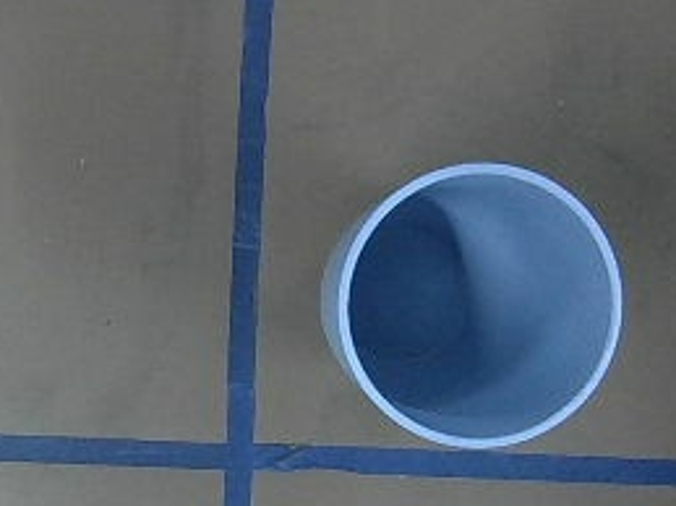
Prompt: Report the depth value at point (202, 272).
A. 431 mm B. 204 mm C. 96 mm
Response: A

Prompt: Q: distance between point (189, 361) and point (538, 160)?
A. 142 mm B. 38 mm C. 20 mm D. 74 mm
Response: A

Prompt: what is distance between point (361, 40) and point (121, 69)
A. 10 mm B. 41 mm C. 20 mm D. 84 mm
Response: D

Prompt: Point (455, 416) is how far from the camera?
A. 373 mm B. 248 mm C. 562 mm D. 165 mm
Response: A

